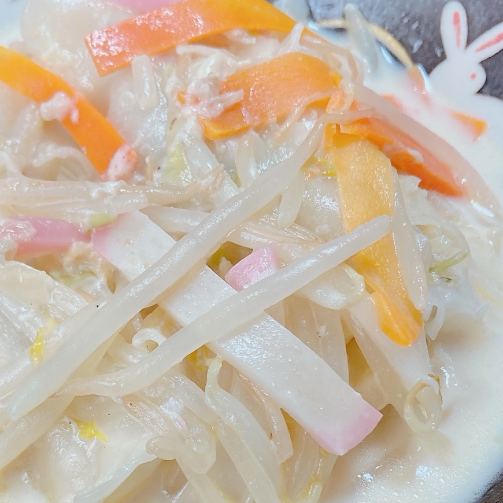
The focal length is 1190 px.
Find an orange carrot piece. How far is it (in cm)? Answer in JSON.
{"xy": [183, 28], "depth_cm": 24.0}
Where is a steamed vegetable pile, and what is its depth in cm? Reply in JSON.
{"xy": [144, 255], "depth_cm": 21.0}
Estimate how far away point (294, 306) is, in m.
0.208
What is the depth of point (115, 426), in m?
0.208
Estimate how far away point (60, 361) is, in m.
0.202
